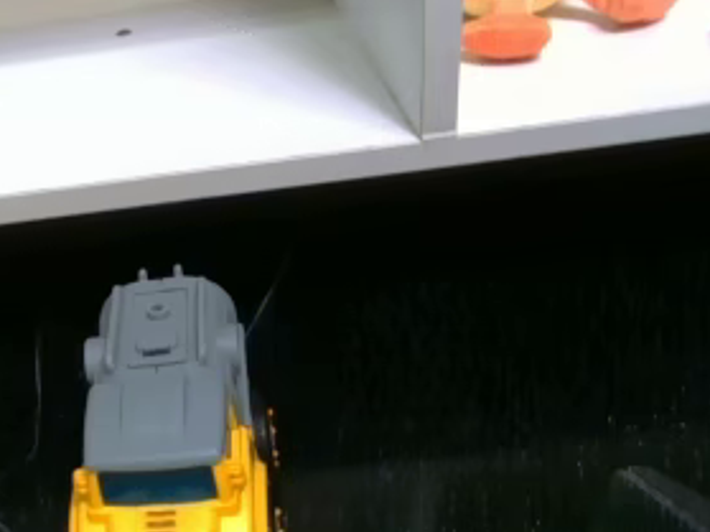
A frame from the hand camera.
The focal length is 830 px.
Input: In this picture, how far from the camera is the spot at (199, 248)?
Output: Approx. 41.7 cm.
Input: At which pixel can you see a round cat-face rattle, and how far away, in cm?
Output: I can't answer that: there isn't a round cat-face rattle in the photo.
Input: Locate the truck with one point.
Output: (171, 469)
